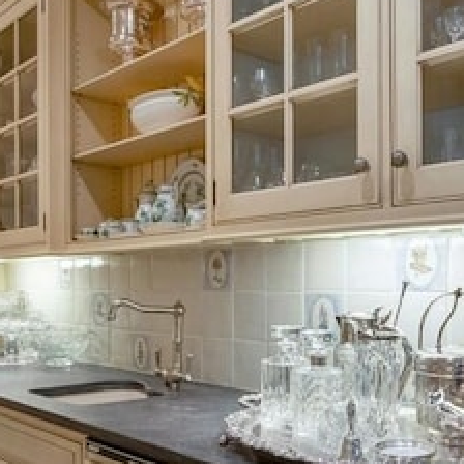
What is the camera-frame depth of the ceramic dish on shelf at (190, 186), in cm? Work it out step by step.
Opposite edges: (188, 157), (188, 207)
Real span parallel to the image plane ≈ 16.3 cm
Span in pixels = 207 - 157 = 50 px
Focal length ≈ 630 px
Depth = focal length · real span / span in pixels = 630 · 16.3 / 50 = 205.4 cm
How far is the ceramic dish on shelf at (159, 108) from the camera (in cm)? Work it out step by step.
Opposite edges: (128, 118), (198, 99)
Real span parallel to the image plane ≈ 22.0 cm
Span in pixels = √((198 - 128)² + (118 - 99)²) = 73 px
Depth = focal length · real span / span in pixels = 630 · 22.0 / 73 = 189.9 cm
